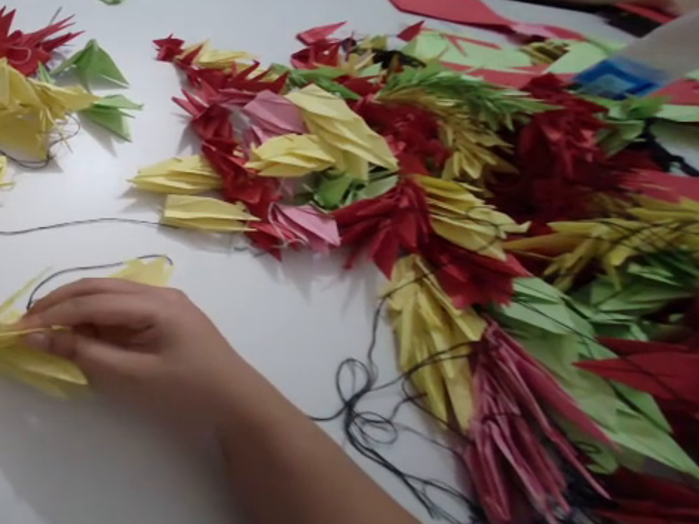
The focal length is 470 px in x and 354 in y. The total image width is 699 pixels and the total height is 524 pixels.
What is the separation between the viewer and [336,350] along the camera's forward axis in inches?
14.73

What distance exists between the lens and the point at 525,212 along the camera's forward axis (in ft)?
1.916

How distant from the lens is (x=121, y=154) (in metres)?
0.372

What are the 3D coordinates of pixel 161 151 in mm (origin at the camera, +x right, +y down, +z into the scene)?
(-131, -122, 402)

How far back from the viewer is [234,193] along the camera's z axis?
38.7 centimetres

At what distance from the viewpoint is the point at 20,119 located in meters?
0.323

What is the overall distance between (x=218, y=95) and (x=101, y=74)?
0.116 m

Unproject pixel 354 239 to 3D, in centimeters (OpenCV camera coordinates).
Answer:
(0.7, -2.2, 43.2)

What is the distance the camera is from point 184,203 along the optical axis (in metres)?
0.354

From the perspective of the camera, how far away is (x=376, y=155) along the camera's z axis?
461 millimetres

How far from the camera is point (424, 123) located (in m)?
0.541

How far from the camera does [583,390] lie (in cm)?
42.1

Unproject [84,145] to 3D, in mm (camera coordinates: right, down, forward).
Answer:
(-182, -123, 351)

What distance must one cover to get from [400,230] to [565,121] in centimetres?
22.8
